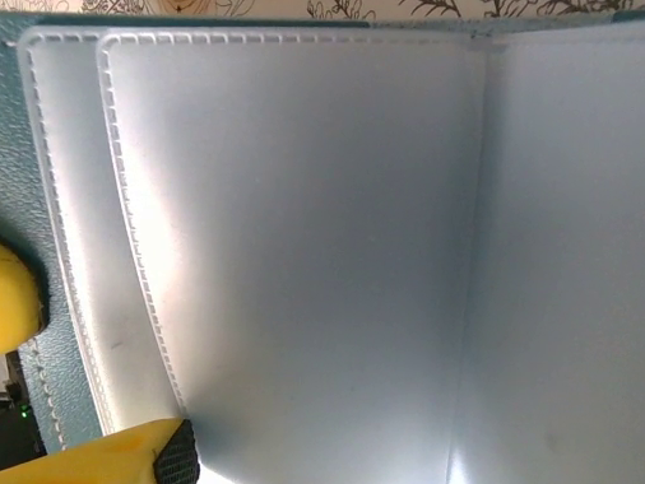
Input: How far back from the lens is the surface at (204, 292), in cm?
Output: 8.2 cm
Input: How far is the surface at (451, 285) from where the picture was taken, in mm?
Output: 93 mm
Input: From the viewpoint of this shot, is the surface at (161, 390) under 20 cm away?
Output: yes
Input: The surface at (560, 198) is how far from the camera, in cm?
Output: 7.7 cm
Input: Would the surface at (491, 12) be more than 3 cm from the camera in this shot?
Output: yes
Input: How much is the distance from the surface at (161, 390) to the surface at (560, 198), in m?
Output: 0.076 m
